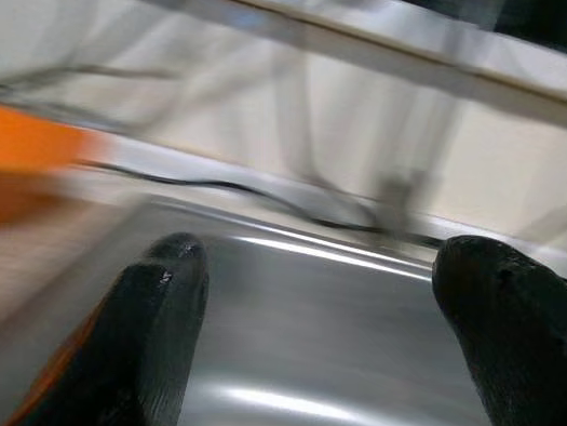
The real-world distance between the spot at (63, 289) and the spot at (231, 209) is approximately 9.0in.
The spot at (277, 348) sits 16.8in from the camera.
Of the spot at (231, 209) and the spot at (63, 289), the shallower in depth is the spot at (63, 289).
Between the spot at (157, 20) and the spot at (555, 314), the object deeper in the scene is the spot at (157, 20).
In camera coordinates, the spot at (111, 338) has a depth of 2.4in.
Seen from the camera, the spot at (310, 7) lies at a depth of 16.5in.
